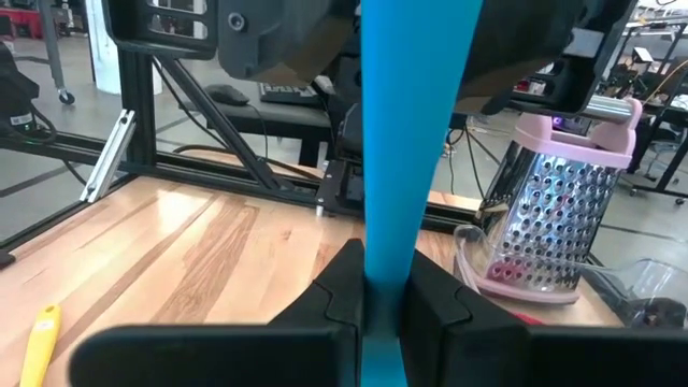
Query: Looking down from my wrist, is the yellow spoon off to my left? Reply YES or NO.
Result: YES.
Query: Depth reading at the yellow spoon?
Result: The camera is 292 millimetres from the yellow spoon.
